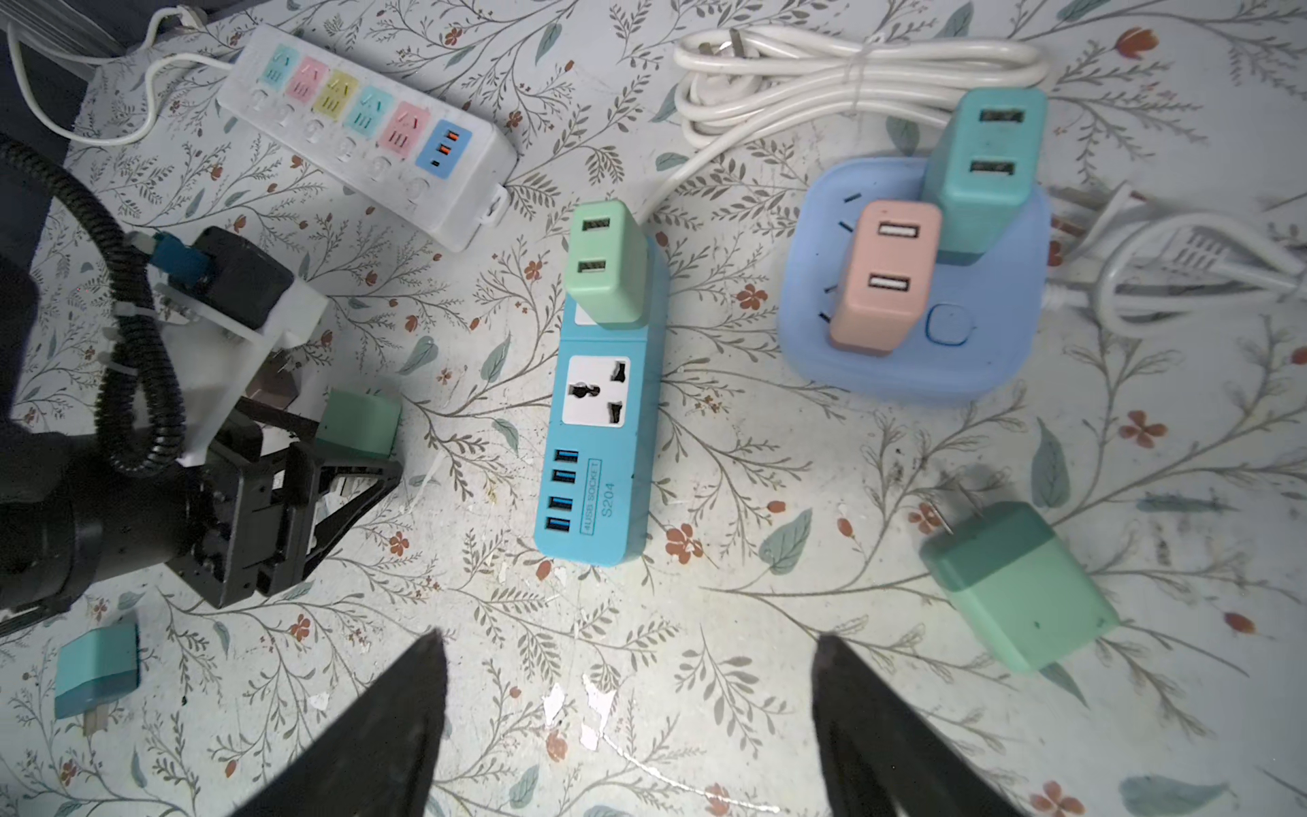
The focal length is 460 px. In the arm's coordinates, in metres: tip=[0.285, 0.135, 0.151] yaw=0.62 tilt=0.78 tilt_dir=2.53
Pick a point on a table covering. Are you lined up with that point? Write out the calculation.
Table covering: pixel (708, 637)
Spot straight below the gripper: (714, 582)
Gap right in the image: about -0.005 m
Gap up in the image: about -0.024 m
Image right, in the arm's axes = (cos(yaw), sin(yaw)) = (cos(0.62), sin(0.62)) = (0.814, 0.581)
Image up, in the arm's axes = (-sin(yaw), cos(yaw)) = (-0.581, 0.814)
Move = gap right * image right + gap up * image up = -0.005 * (0.814, 0.581) + (-0.024) * (-0.581, 0.814) = (0.010, -0.022) m
Goal = tip + move = (0.285, 0.135) + (0.010, -0.022) = (0.295, 0.113) m
Distance to move = sqrt(0.010^2 + (-0.022)^2) = 0.024 m
Lined up (within 0.02 m)? 0.024 >= 0.02, so no
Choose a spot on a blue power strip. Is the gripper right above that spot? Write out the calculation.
Blue power strip: pixel (608, 495)
Spot straight below the gripper: (714, 582)
Gap right in the image: about -0.045 m
Gap up in the image: about 0.038 m
Image right, in the arm's axes = (cos(yaw), sin(yaw)) = (cos(0.62), sin(0.62)) = (0.814, 0.581)
Image up, in the arm's axes = (-sin(yaw), cos(yaw)) = (-0.581, 0.814)
Move = gap right * image right + gap up * image up = -0.045 * (0.814, 0.581) + 0.038 * (-0.581, 0.814) = (-0.059, 0.005) m
Goal = tip + move = (0.285, 0.135) + (-0.059, 0.005) = (0.226, 0.140) m
Distance to move = sqrt((-0.059)^2 + 0.005^2) = 0.059 m
Lined up (within 0.02 m)? 0.059 >= 0.02, so no
